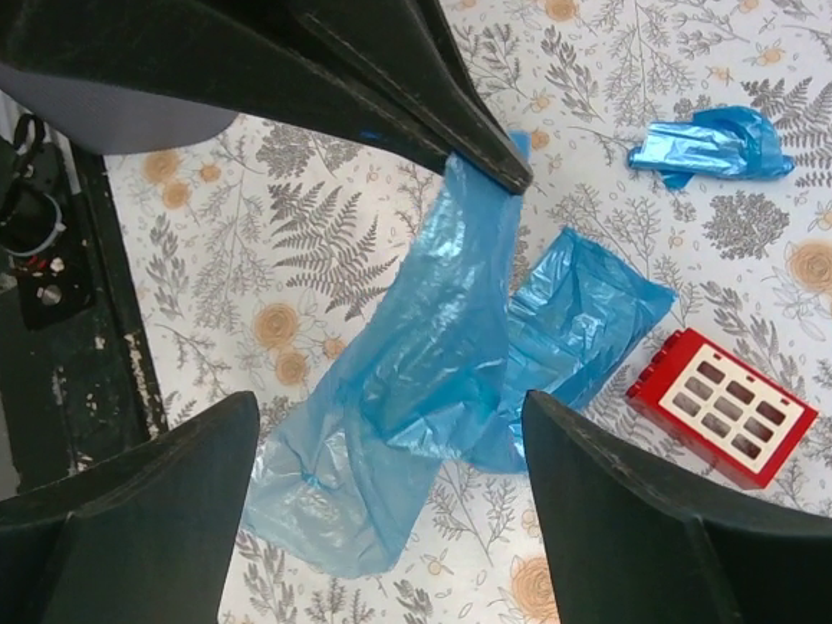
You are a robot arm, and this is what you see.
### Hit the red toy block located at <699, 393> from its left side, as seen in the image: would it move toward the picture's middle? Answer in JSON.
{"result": "no"}

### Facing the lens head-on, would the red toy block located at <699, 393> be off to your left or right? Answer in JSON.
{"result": "left"}

